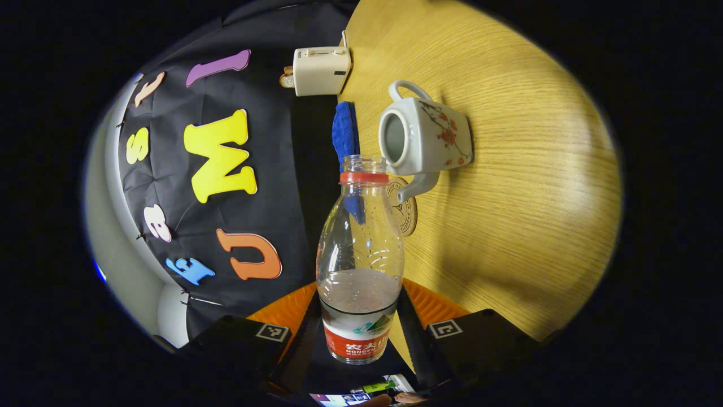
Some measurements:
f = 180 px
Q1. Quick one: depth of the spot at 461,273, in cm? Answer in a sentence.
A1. The spot at 461,273 is at a depth of 16.2 cm.

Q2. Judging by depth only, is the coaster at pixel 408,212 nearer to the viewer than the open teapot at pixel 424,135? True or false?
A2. False

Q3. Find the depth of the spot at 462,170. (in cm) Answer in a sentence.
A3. The spot at 462,170 has a depth from the camera of 14.6 cm.

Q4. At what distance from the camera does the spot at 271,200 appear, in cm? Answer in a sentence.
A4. The spot at 271,200 sits 61.8 cm from the camera.

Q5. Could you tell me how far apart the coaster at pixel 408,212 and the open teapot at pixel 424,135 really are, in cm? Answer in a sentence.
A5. The open teapot at pixel 424,135 lies at a distance from the coaster at pixel 408,212 of about 17.1 cm.

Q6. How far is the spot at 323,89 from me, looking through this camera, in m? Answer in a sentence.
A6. The distance between the lens and the spot at 323,89 is 0.403 m.

